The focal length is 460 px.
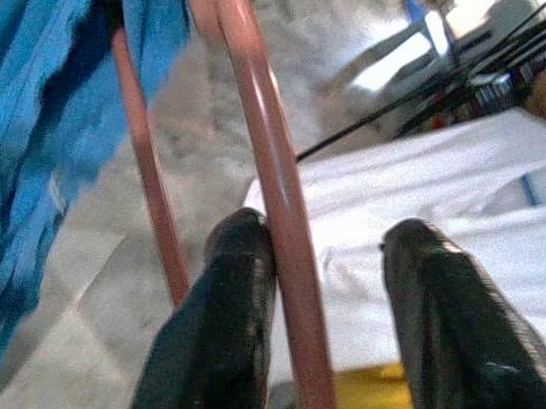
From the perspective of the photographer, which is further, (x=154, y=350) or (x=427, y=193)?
(x=427, y=193)

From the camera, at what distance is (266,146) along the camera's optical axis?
90 millimetres

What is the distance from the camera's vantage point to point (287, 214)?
88 mm

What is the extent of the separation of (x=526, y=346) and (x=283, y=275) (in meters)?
0.045

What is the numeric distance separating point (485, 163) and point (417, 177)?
11.6 cm

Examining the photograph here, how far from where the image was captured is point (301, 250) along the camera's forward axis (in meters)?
0.090

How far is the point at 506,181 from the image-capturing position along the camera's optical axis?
69.7 centimetres

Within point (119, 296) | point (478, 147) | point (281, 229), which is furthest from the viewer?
point (119, 296)

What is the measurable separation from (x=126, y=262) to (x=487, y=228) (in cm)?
69.9

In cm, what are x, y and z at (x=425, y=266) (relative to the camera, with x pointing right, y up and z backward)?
(2.6, -1.1, -7.6)

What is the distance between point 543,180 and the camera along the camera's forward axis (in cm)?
66.5

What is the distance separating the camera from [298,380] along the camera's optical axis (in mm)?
93

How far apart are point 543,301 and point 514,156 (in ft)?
0.799

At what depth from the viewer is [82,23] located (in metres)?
0.189

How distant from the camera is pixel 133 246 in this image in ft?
3.230

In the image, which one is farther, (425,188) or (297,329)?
(425,188)

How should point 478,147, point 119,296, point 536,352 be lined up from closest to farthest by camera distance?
point 536,352, point 478,147, point 119,296

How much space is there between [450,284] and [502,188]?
721mm

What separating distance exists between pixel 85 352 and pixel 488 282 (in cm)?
90.4

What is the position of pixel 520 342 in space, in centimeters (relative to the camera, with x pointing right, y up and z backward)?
(3.4, -1.9, -6.0)

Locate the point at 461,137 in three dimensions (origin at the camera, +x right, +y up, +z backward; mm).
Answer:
(330, 116, -781)

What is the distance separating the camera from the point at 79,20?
0.186 m

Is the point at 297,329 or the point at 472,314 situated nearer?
the point at 472,314
